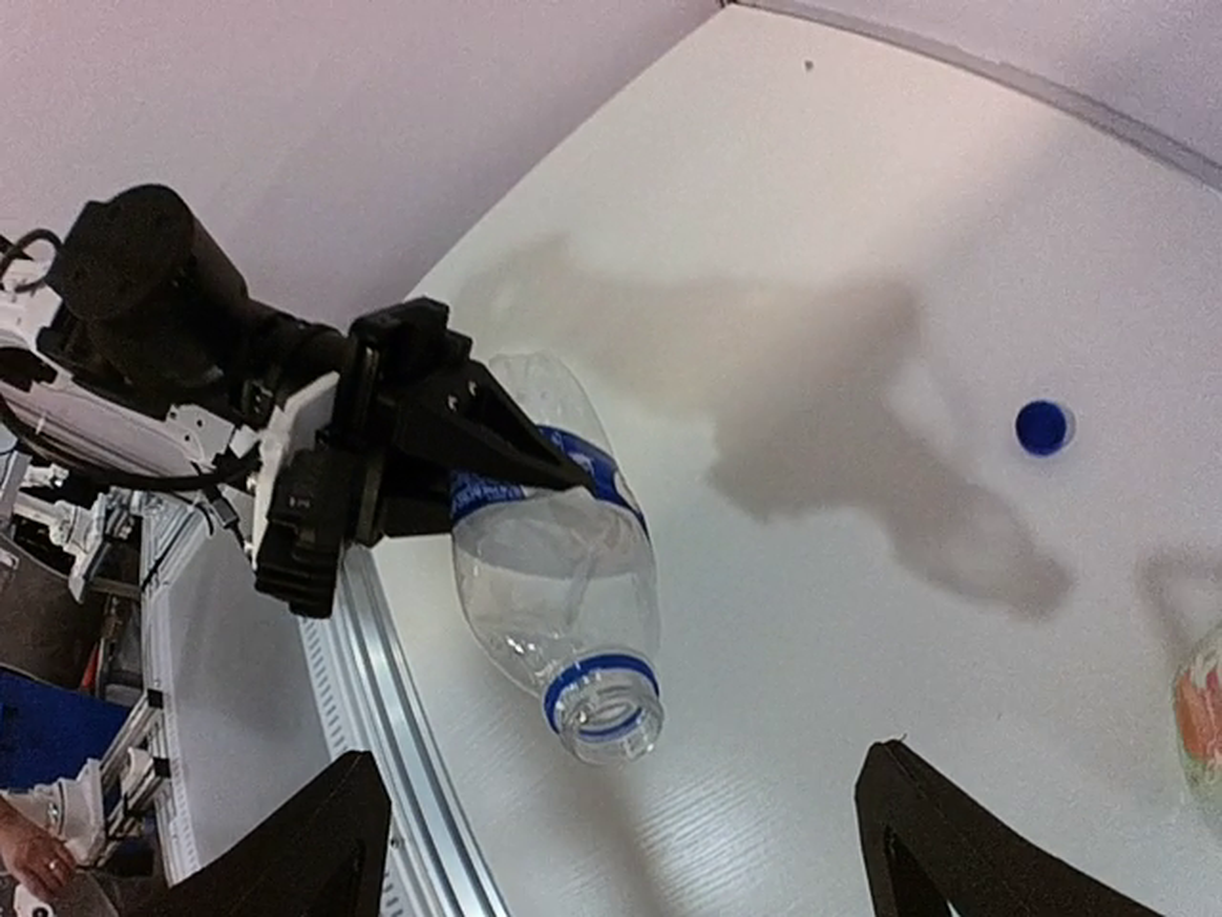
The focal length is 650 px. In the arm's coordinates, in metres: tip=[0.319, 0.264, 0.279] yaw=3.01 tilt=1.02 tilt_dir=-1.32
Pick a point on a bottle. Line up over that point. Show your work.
Bottle: pixel (554, 564)
Where the gripper would land: (889, 757)
Offset right in the image ≈ -0.059 m
Offset up in the image ≈ 0.066 m
Image right, in the arm's axes = (cos(yaw), sin(yaw)) = (cos(3.01), sin(3.01)) = (-0.991, 0.131)
Image up, in the arm's axes = (-sin(yaw), cos(yaw)) = (-0.131, -0.991)
Move = offset right × image right + offset up × image up = -0.059 × (-0.991, 0.131) + 0.066 × (-0.131, -0.991) = (0.050, -0.073) m
Goal = tip + move = (0.319, 0.264) + (0.050, -0.073) = (0.369, 0.191) m
Length of the move = √(0.050² + (-0.073)²) = 0.088 m
Lined up before the move (within 0.02 m)? 0.088 ≥ 0.02, so no
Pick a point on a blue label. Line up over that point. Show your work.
Blue label: pixel (472, 491)
Where the gripper would land: (889, 757)
Offset right in the image ≈ -0.095 m
Offset up in the image ≈ 0.099 m
Image right, in the arm's axes = (cos(yaw), sin(yaw)) = (cos(3.01), sin(3.01)) = (-0.991, 0.131)
Image up, in the arm's axes = (-sin(yaw), cos(yaw)) = (-0.131, -0.991)
Move = offset right × image right + offset up × image up = -0.095 × (-0.991, 0.131) + 0.099 × (-0.131, -0.991) = (0.081, -0.111) m
Goal = tip + move = (0.319, 0.264) + (0.081, -0.111) = (0.400, 0.153) m
Length of the move = √(0.081² + (-0.111)²) = 0.137 m
Lined up before the move (within 0.02 m)? 0.137 ≥ 0.02, so no
